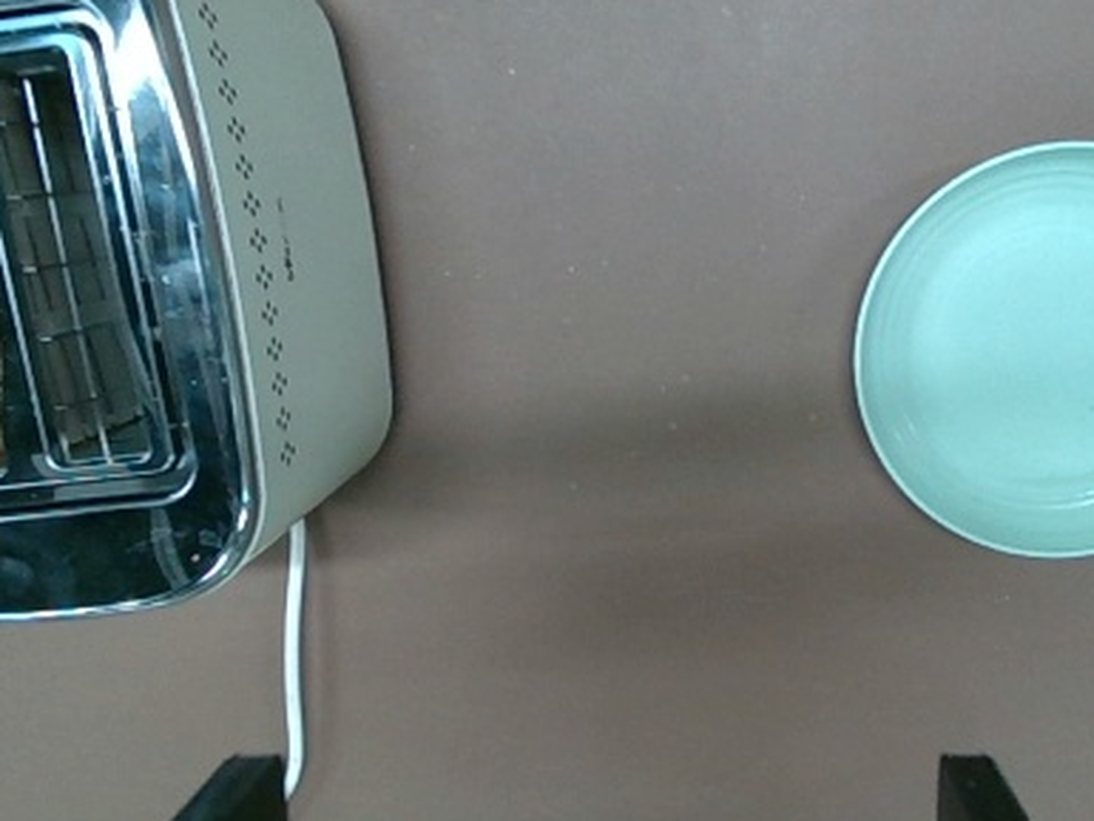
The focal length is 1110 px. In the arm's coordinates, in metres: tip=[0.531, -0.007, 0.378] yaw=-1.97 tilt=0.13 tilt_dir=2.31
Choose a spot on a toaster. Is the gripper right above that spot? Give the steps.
Toaster: at (123, 92)
Spot straight below the gripper: (706, 327)
Error right in the image ≈ -0.179 m
Error up in the image ≈ 0.111 m
Image right, in the arm's axes = (cos(yaw), sin(yaw)) = (cos(-1.97), sin(-1.97)) = (-0.389, -0.921)
Image up, in the arm's axes = (-sin(yaw), cos(yaw)) = (0.921, -0.389)
Move = error right · image right + error up · image up = -0.179 · (-0.389, -0.921) + 0.111 · (0.921, -0.389) = (0.172, 0.122) m
Target = tip + move = (0.531, -0.007) + (0.172, 0.122) = (0.703, 0.115) m
Length of the move = √(0.172² + 0.122²) = 0.211 m
Lined up (within 0.02 m)? 0.211 ≥ 0.02, so no
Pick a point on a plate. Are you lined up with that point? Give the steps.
Plate: at (1069, 319)
Spot straight below the gripper: (706, 327)
Error right in the image ≈ 0.176 m
Error up in the image ≈ 0.002 m
Image right, in the arm's axes = (cos(yaw), sin(yaw)) = (cos(-1.97), sin(-1.97)) = (-0.389, -0.921)
Image up, in the arm's axes = (-sin(yaw), cos(yaw)) = (0.921, -0.389)
Move = error right · image right + error up · image up = 0.176 · (-0.389, -0.921) + 0.002 · (0.921, -0.389) = (-0.067, -0.163) m
Target = tip + move = (0.531, -0.007) + (-0.067, -0.163) = (0.464, -0.170) m
Length of the move = √((-0.067)² + (-0.163)²) = 0.176 m
Lined up (within 0.02 m)? 0.176 ≥ 0.02, so no
